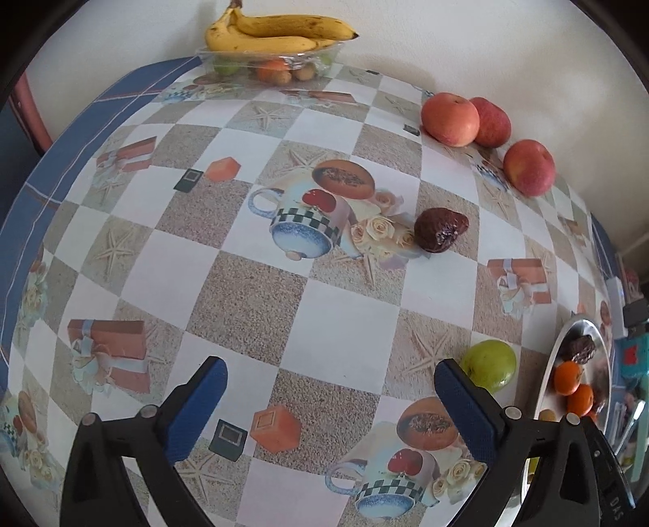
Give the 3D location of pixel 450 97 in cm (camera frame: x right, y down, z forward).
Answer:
(14.0, -21.6, 20.1)

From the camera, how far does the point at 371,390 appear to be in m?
0.148

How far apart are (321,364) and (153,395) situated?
0.384 feet

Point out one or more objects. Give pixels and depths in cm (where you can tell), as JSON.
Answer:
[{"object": "plate", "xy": [568, 336]}, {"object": "dark wrinkled fruit", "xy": [439, 228], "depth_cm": 16.2}, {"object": "green fruit", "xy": [490, 365], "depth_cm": 13.3}]

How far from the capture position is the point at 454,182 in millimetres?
214

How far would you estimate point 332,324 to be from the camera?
0.523 feet

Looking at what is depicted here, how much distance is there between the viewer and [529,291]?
0.191 meters

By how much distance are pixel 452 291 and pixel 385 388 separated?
9.2cm

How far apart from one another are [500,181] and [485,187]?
5.2cm

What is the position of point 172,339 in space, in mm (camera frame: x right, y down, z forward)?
(-104, 36, 139)

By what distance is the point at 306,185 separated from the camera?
0.190 m

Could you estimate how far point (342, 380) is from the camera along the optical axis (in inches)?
5.83

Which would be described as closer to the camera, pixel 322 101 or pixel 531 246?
pixel 531 246

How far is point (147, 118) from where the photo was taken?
0.201 metres

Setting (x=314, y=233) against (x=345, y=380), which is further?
(x=314, y=233)

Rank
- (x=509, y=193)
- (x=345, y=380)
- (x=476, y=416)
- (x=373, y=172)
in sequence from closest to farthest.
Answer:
(x=476, y=416)
(x=345, y=380)
(x=373, y=172)
(x=509, y=193)

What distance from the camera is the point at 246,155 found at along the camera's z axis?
0.193 metres

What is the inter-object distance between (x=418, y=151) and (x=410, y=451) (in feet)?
0.891
